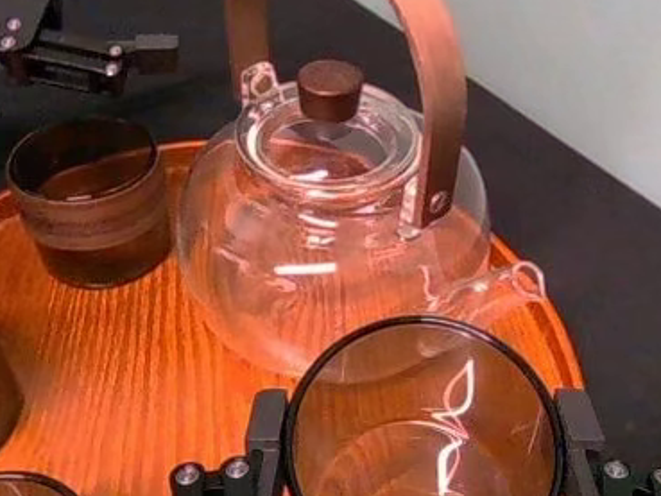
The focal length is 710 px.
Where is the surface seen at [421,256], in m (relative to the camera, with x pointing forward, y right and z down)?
(0.279, 0.036, 0.003)

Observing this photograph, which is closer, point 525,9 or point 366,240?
point 366,240

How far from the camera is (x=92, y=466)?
29.5cm

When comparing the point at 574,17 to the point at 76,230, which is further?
the point at 574,17

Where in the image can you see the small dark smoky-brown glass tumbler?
(427, 434)

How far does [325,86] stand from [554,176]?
0.701 feet

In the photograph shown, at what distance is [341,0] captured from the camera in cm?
61.8

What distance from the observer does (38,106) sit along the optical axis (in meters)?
0.489

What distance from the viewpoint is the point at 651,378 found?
322 mm

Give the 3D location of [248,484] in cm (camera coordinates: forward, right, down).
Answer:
(15.7, -1.7, 5.1)

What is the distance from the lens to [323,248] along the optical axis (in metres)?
0.279

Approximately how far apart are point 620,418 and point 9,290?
11.69 inches

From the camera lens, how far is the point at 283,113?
30.2 cm

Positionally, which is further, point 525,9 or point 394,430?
point 525,9

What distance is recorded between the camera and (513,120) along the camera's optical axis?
1.571 feet

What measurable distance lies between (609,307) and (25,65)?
0.300 m

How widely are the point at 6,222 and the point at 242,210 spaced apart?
17.4 centimetres

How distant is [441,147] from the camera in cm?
24.3
